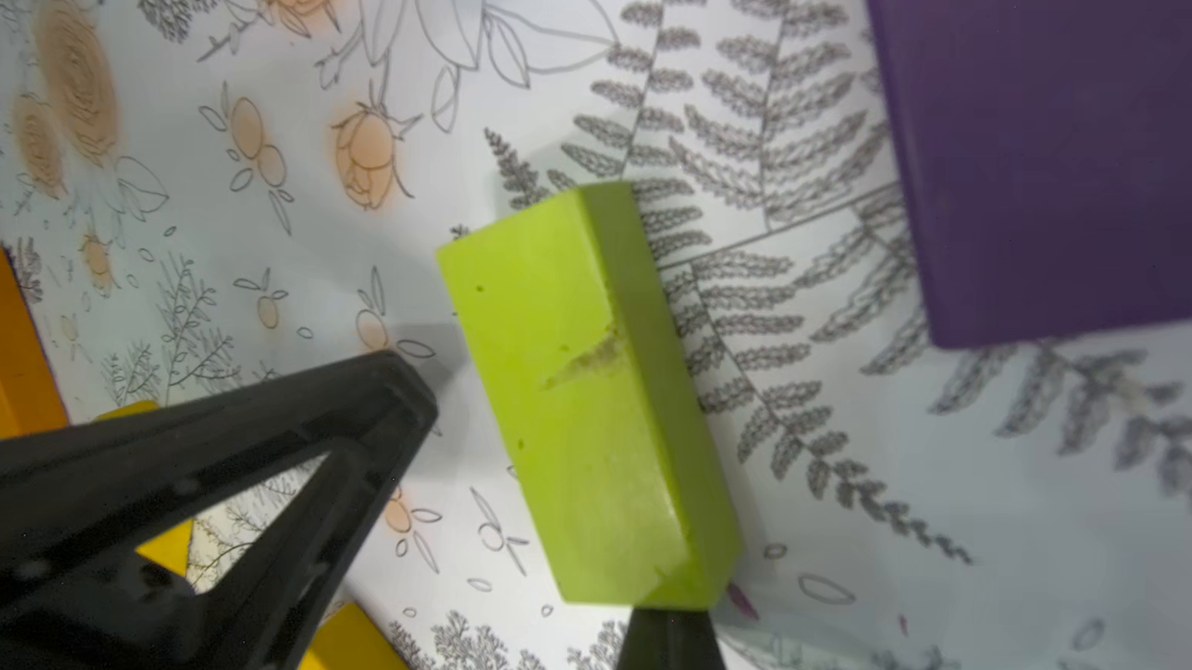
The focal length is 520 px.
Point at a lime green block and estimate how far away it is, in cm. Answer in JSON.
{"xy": [553, 277], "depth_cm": 7.4}
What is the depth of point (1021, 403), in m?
0.065
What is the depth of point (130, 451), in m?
0.075
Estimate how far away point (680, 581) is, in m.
0.077
